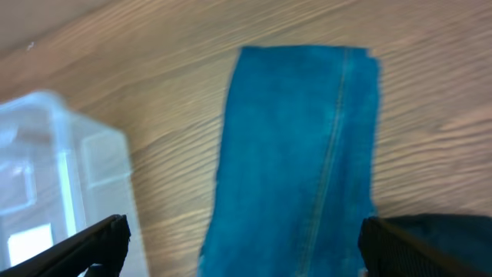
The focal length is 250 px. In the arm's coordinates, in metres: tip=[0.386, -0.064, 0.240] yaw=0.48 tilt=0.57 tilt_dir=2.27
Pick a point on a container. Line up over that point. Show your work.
Container: at (65, 166)
Going straight down, the gripper lands at: (267, 189)
Offset right in the image ≈ -0.195 m
Offset up in the image ≈ 0.024 m
Image right, in the arm's axes = (cos(yaw), sin(yaw)) = (cos(0.48), sin(0.48)) = (0.887, 0.462)
Image up, in the arm's axes = (-sin(yaw), cos(yaw)) = (-0.462, 0.887)
Move = offset right × image right + offset up × image up = -0.195 × (0.887, 0.462) + 0.024 × (-0.462, 0.887) = (-0.184, -0.069) m
Target = tip + move = (0.386, -0.064) + (-0.184, -0.069) = (0.202, -0.133) m
Length of the move = √((-0.184)² + (-0.069)²) = 0.197 m
Lined up already (within 0.02 m)? 0.197 ≥ 0.02, so no
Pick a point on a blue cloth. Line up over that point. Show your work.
Blue cloth: at (293, 207)
Going straight down, the gripper lands at: (267, 189)
Offset right in the image ≈ 0.028 m
Offset up in the image ≈ -0.019 m
Image right, in the arm's axes = (cos(yaw), sin(yaw)) = (cos(0.48), sin(0.48)) = (0.887, 0.462)
Image up, in the arm's axes = (-sin(yaw), cos(yaw)) = (-0.462, 0.887)
Move = offset right × image right + offset up × image up = 0.028 × (0.887, 0.462) + (-0.019) × (-0.462, 0.887) = (0.034, -0.004) m
Target = tip + move = (0.386, -0.064) + (0.034, -0.004) = (0.420, -0.068) m
Length of the move = √(0.034² + (-0.004)²) = 0.034 m
Lined up already (within 0.02 m)? 0.034 ≥ 0.02, so no
